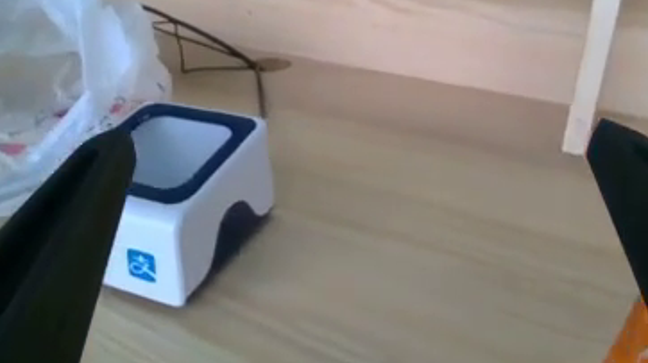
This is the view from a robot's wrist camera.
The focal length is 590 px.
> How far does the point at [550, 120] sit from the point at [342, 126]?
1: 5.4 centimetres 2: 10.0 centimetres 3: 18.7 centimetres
3: 18.7 centimetres
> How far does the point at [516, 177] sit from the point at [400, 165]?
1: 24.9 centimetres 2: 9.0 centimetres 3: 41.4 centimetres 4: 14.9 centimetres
2: 9.0 centimetres
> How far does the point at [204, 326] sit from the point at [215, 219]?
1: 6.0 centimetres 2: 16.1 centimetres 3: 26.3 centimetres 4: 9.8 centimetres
1: 6.0 centimetres
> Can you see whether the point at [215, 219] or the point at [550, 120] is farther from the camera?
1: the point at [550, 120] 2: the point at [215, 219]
1: the point at [550, 120]
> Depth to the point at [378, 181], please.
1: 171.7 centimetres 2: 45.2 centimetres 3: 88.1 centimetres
2: 45.2 centimetres
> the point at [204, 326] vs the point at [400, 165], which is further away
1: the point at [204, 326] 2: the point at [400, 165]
2: the point at [400, 165]
